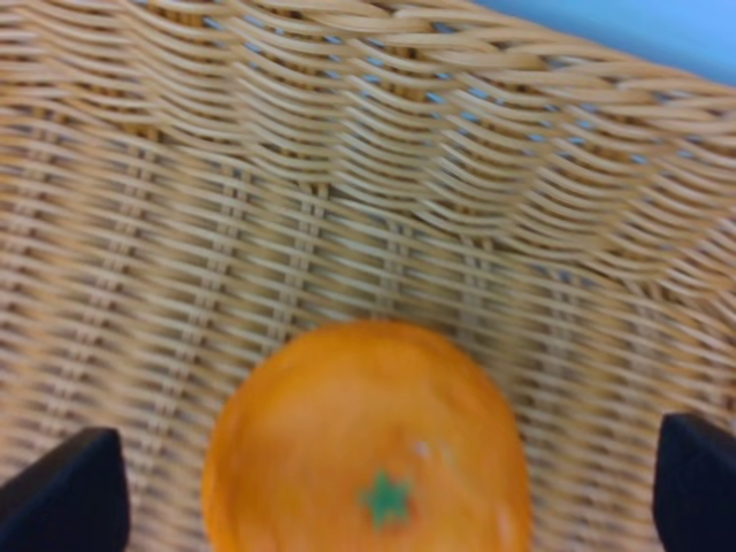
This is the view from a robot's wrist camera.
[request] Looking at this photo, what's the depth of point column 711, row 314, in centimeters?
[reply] 20.6 cm.
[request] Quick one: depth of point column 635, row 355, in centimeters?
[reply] 20.9 cm.
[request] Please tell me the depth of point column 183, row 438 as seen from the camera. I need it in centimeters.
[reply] 20.0 cm.
